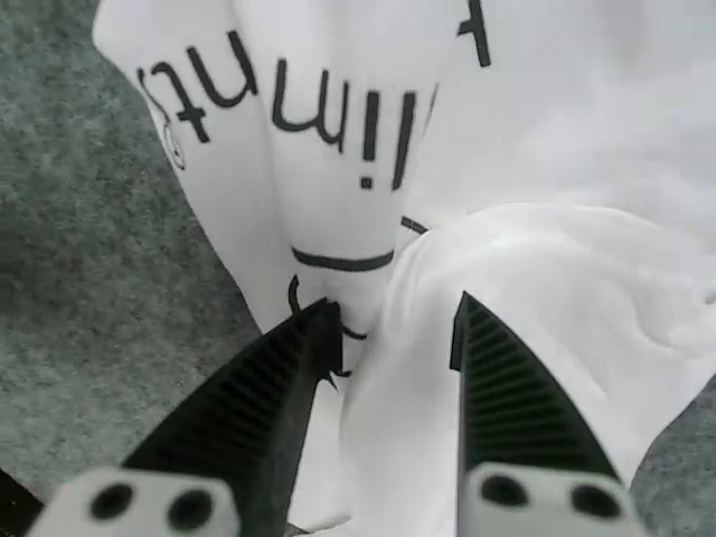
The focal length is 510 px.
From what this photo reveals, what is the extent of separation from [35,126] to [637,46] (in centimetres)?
15.7

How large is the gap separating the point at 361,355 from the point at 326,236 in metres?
0.047

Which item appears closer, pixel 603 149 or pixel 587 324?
pixel 603 149

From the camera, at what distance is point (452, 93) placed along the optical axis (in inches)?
4.98

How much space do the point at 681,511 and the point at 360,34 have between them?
0.722 feet

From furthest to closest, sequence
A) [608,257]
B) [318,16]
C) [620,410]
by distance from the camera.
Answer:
[620,410], [608,257], [318,16]

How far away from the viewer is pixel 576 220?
0.463ft

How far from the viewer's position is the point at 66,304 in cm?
17.6

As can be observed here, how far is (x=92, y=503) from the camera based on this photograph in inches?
2.95

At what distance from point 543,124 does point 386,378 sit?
9.5 centimetres

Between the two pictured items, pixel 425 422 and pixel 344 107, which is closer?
pixel 344 107

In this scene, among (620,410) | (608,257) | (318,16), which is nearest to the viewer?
(318,16)

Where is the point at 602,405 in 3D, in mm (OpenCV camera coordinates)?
(85, 49, 173)

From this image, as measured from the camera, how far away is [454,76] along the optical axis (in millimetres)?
124

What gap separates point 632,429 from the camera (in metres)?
0.178

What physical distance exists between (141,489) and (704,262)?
0.499 feet

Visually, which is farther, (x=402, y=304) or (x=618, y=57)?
(x=402, y=304)

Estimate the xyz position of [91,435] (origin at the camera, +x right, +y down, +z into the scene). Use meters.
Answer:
(-0.108, 0.072, 0.210)

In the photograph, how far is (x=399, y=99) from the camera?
0.410 feet

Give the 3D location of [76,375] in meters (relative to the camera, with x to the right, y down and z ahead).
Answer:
(-0.104, 0.043, 0.193)

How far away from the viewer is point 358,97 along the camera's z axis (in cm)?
12.4

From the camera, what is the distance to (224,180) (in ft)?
0.478
